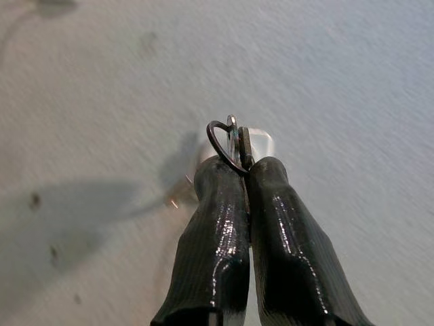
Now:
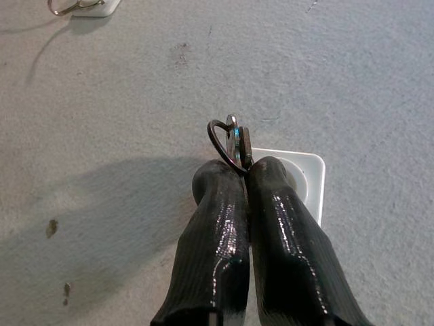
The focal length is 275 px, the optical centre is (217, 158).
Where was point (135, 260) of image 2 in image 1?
[115, 224]
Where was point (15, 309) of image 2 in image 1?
[7, 272]
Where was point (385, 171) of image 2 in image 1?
[318, 145]
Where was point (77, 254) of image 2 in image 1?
[62, 223]
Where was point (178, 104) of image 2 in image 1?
[148, 90]
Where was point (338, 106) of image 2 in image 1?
[285, 93]
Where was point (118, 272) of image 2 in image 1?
[100, 235]
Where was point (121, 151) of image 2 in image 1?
[97, 132]
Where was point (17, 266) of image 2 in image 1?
[4, 237]
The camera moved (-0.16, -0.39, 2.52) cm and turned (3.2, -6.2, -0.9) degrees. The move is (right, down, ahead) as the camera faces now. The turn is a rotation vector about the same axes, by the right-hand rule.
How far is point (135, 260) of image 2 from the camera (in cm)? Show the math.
Same point in image 1: (115, 224)
Lens distortion: small
Corrected for the turn = (115, 224) rotated by (-3.2, 6.2, 0.9) degrees = (145, 237)
Shift in y = 237 - 260 = -23 px
Pixels from centre = 237 - 158 = 79 px
Depth = (focal length * move down - pixels from centre * move ahead) / shift = (275 * (-0.39) - 79 * 2.52) / (-23) = (-107.25 - 199.08) / (-23) = -306.33 / (-23) = 13.3 cm
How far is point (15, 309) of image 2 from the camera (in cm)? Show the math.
Same point in image 1: (7, 272)
Lens distortion: small
Corrected for the turn = (7, 272) rotated by (-3.2, 6.2, 0.9) degrees = (45, 278)
Shift in y = 278 - 309 = -31 px
Pixels from centre = 278 - 158 = 120 px
Depth = (focal length * move down - pixels from centre * move ahead) / shift = (275 * (-0.39) - 120 * 2.52) / (-31) = (-107.25 - 302.4) / (-31) = -409.65 / (-31) = 13.2 cm
